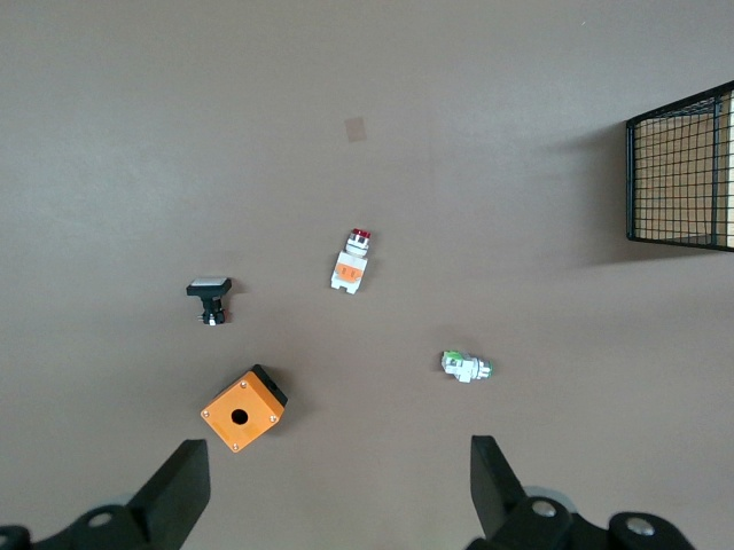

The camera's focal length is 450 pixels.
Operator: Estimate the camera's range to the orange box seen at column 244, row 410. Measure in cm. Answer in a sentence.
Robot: I'd say 56.8 centimeters.
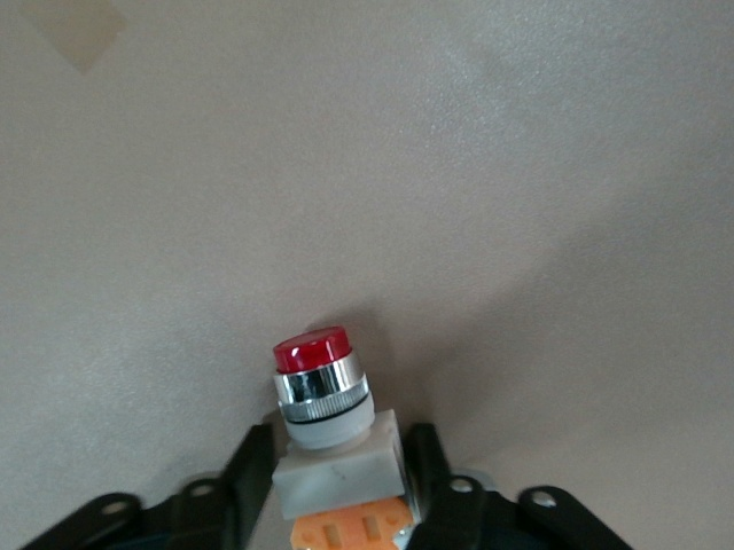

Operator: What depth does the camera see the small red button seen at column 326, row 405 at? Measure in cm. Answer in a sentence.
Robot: It's roughly 12.6 centimeters from the lens.
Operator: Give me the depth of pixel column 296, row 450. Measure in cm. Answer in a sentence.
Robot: It's about 13.5 centimeters away.
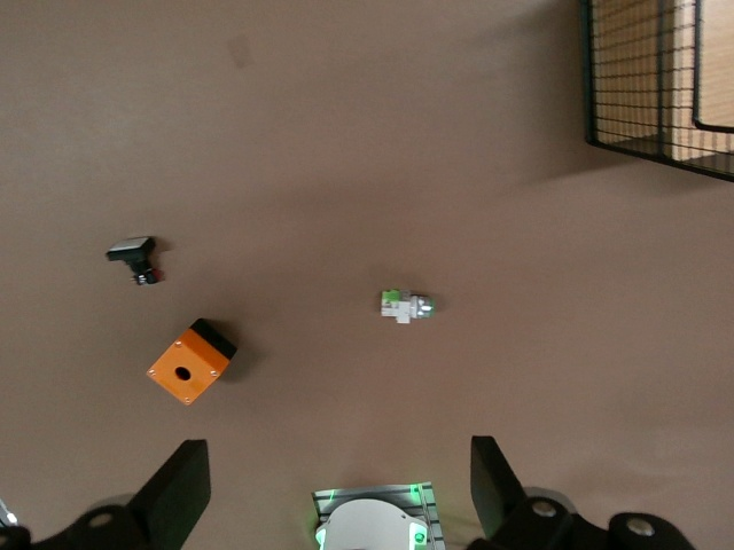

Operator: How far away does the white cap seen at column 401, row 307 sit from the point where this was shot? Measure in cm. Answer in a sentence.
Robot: It's 54.4 centimeters away.
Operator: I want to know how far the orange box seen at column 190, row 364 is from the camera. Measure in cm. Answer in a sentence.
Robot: That's 57.2 centimeters.
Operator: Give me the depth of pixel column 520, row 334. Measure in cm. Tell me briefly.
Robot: Depth: 57.9 centimeters.
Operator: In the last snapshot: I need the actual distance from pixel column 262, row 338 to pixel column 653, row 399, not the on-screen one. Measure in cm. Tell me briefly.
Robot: Just about 54.1 centimeters.
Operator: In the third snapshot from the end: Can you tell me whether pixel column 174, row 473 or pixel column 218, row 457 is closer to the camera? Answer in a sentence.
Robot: I'd say pixel column 174, row 473.
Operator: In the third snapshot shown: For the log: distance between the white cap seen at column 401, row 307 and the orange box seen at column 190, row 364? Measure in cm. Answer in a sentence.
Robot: I get 28.2 centimeters.
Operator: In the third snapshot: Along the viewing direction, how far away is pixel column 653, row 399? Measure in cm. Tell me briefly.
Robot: Estimated at 59.7 centimeters.
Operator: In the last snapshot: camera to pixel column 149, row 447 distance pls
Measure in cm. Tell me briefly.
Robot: About 71.9 centimeters from the camera.
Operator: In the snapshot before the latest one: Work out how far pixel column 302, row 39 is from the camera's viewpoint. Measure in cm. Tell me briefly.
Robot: Somewhere near 14.0 centimeters.
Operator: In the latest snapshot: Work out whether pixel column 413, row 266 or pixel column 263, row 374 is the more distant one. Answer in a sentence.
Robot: Pixel column 263, row 374 sits farther back.
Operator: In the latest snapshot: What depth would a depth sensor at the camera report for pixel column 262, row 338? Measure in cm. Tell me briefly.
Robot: Somewhere near 62.0 centimeters.
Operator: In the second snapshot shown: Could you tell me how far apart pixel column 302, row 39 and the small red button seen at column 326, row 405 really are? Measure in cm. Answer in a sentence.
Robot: They're about 11.3 centimeters apart.
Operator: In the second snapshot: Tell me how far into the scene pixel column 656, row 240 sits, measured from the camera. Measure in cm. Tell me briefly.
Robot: Somewhere near 14.0 centimeters.
